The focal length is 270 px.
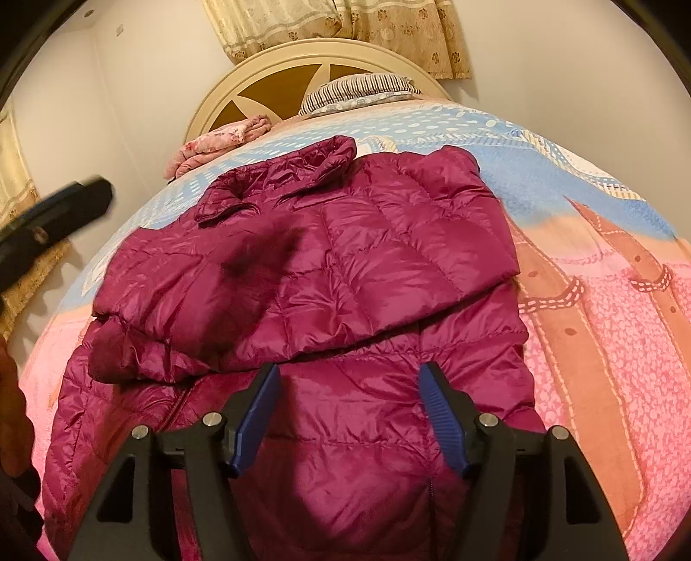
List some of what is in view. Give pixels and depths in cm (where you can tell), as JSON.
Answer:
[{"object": "folded pink quilt", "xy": [220, 143], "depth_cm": 98.2}, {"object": "magenta quilted puffer jacket", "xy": [328, 268], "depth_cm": 17.3}, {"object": "cream headboard", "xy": [268, 73]}, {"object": "striped pillow", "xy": [358, 86], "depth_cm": 99.6}]

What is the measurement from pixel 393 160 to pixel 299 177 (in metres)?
0.140

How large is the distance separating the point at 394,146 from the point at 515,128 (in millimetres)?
320

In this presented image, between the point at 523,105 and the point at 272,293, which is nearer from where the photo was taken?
the point at 272,293

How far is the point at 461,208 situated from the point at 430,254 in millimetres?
56

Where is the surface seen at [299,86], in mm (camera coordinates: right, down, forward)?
(-291, -1245, 1173)

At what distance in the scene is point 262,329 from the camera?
147 mm

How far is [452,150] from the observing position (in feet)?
0.672

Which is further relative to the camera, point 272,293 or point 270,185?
point 270,185

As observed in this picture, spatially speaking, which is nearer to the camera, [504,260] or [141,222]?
[504,260]

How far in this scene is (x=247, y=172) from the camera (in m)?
0.355

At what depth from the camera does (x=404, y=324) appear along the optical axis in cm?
13.5

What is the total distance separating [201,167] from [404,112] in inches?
34.86

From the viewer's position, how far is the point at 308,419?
114 millimetres

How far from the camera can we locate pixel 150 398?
13.3 cm

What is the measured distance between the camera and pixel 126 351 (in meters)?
0.136

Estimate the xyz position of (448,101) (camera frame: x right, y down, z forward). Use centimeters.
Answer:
(47.2, -93.5, 93.5)

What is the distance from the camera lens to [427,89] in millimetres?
1132
